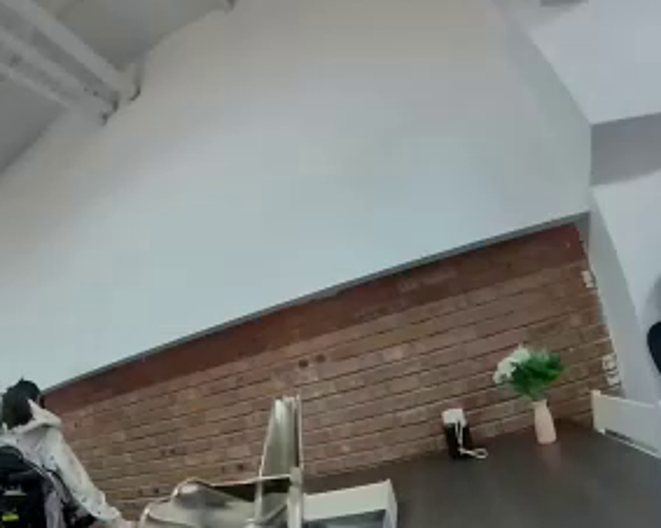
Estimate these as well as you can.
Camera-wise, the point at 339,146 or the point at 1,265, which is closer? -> The point at 339,146
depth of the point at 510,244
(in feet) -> Approx. 4.1 ft
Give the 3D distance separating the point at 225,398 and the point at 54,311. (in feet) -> Approx. 3.6 ft
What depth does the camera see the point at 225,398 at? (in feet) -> Approx. 4.4 ft
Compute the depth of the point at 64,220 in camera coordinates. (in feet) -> Approx. 5.4 ft
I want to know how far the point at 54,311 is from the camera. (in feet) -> Approx. 5.1 ft
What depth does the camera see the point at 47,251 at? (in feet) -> Approx. 5.4 ft
